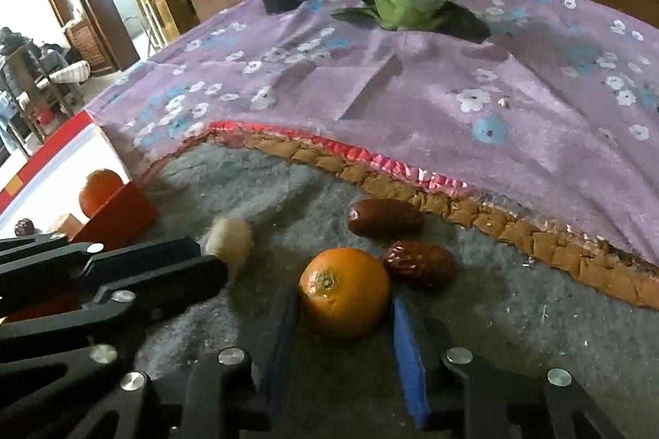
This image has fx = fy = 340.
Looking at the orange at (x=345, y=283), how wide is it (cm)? Something like 3.0 cm.
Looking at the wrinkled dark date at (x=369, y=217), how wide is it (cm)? Something like 1.6 cm.
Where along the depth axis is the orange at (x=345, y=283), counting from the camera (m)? 0.110 m or so.
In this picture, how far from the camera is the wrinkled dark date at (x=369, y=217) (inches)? It's 5.5 in away.
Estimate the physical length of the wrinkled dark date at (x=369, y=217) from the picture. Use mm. Approximately 32 mm.
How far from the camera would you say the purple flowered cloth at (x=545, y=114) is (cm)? 16.7 cm.
